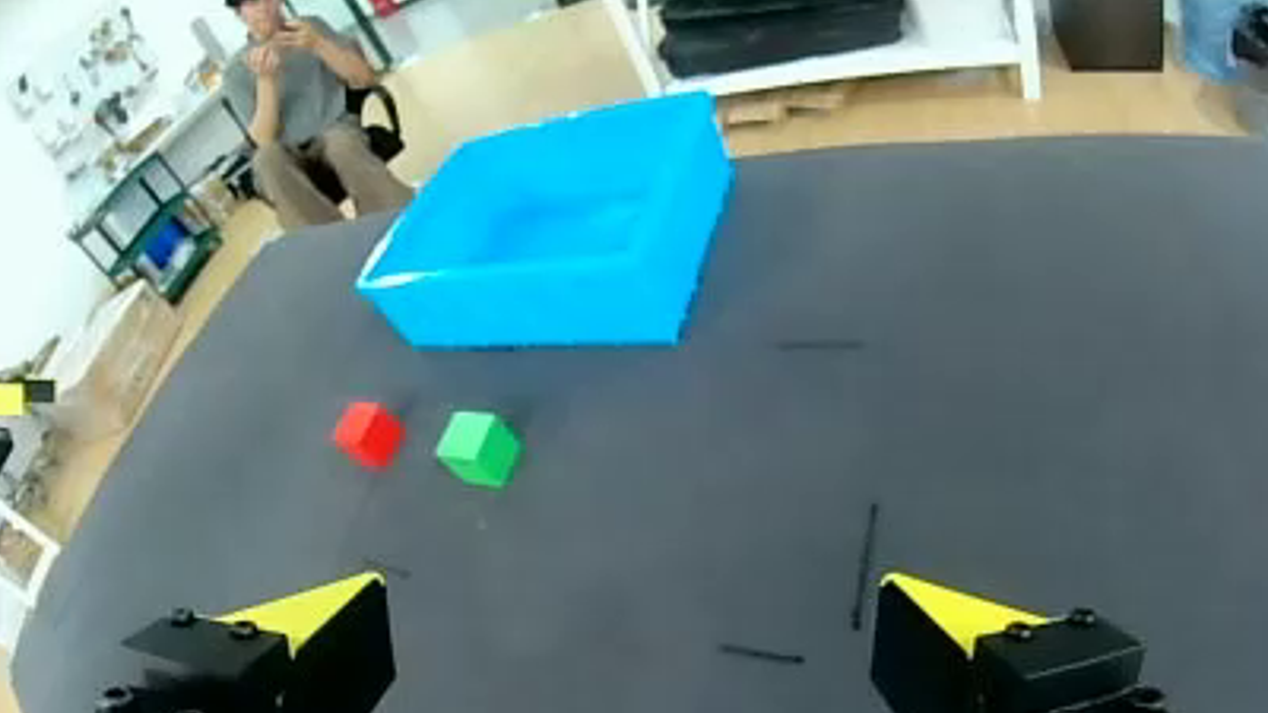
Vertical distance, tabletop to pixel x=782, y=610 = 0.00 m.
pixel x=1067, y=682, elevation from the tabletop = 0.18 m.
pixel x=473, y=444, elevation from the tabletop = 0.03 m.
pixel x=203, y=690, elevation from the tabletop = 0.22 m.
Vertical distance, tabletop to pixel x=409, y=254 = 0.05 m.
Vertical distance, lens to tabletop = 0.27 m.
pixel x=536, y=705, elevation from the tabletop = 0.00 m.
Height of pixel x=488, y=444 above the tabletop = 0.02 m.
